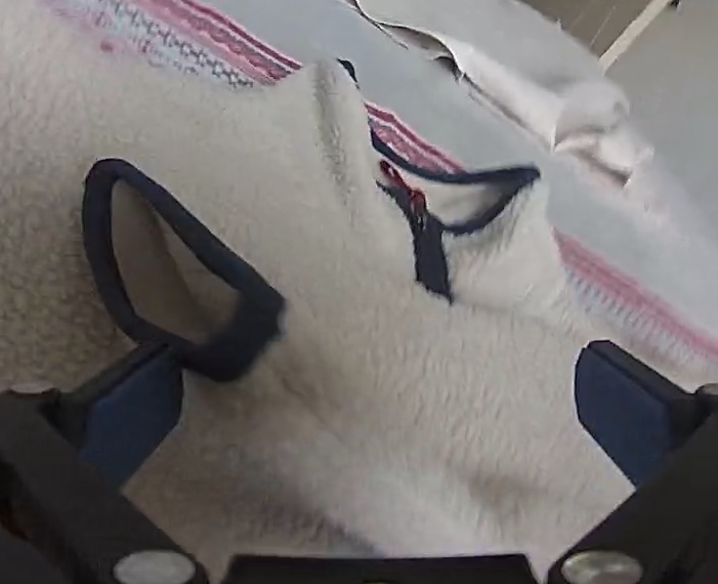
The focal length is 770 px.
Which sits further from the lens, point x=465, y=278 or point x=592, y=61?
Answer:
point x=592, y=61
Which sits further from the lens, point x=178, y=55 or point x=145, y=533?
Answer:
point x=178, y=55
Which sits further from the lens, point x=442, y=215 or point x=673, y=141?
Answer:
point x=673, y=141
I'd like the distance from the camera to point x=68, y=552. (Unit: mm) No need to be exact.
Answer:
71 mm
How far off is point x=442, y=215 from point x=145, y=533, in mm? No need to be exact.
Answer:
382 mm
